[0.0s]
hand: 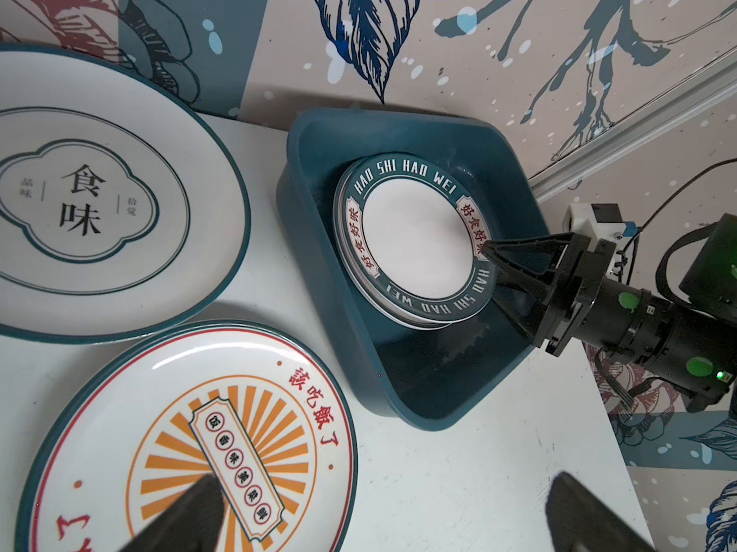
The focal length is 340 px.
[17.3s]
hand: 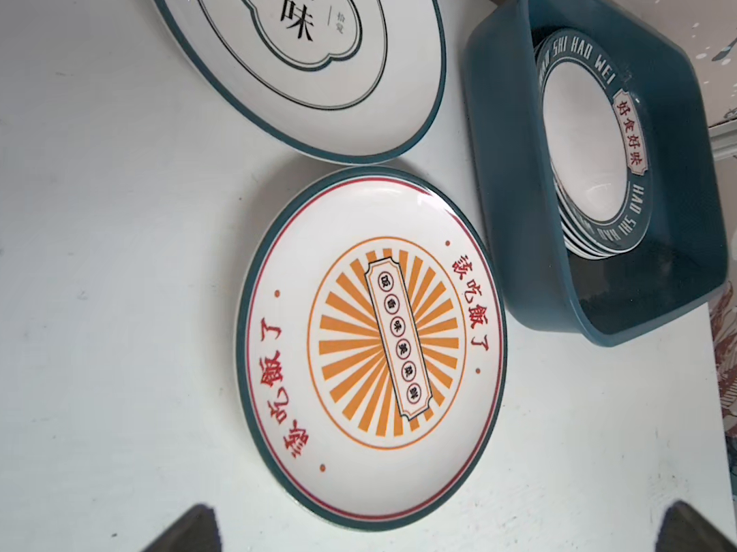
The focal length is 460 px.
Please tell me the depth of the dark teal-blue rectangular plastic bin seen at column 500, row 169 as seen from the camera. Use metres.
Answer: 0.310 meters
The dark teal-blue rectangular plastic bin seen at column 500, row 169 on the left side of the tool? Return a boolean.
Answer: False
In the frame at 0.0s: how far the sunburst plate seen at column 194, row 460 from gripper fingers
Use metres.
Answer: 0.169 meters
